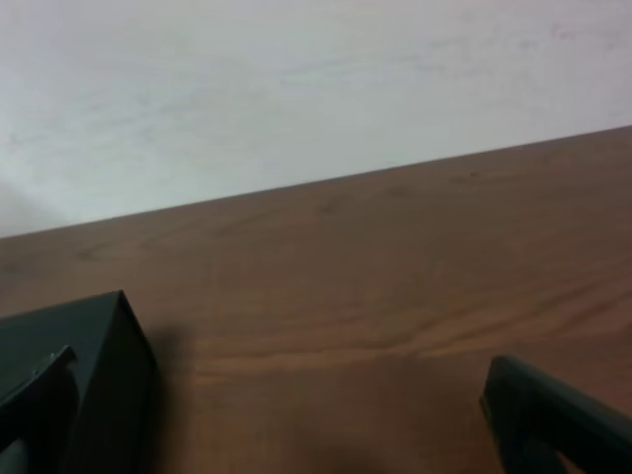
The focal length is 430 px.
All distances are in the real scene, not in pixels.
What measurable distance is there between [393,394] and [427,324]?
7.4cm

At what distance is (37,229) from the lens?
2.098 feet

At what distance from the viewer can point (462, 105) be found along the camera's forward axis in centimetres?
57.9

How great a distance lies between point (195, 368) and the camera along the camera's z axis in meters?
0.345

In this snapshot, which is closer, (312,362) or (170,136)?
(312,362)

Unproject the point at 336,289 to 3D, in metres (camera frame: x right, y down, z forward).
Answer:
(0.018, 0.049, 0.405)

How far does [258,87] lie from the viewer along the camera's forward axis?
551mm

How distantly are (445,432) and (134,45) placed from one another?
532 mm

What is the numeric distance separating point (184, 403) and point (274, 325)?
9.8cm

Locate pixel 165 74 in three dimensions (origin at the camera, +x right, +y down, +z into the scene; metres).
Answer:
(-0.195, -0.210, 0.534)

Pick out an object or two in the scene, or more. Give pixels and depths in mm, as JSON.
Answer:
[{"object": "white wall", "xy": [253, 79], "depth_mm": 545}]

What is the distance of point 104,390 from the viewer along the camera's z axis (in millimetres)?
249

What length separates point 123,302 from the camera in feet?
1.014

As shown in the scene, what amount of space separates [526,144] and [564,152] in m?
0.052

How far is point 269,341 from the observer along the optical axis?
1.176 feet

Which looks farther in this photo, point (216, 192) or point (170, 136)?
point (216, 192)

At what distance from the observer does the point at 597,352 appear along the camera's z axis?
30.4 centimetres
